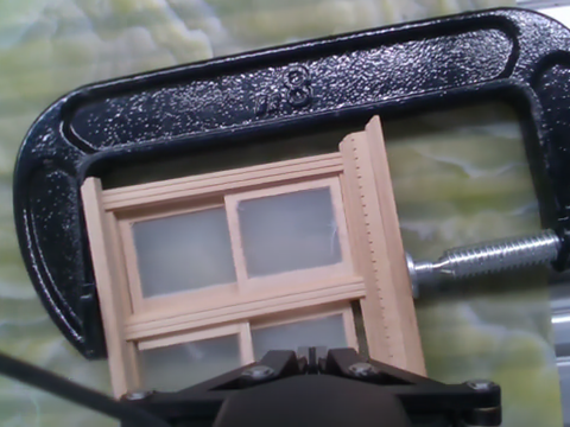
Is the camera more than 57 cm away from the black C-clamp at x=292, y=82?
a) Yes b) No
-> b
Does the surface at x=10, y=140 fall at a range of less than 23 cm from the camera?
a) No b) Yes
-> a
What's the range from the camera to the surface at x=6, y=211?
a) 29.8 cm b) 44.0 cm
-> a
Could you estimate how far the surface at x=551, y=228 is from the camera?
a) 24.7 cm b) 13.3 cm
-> a
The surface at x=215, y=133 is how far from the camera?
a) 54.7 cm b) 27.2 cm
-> b
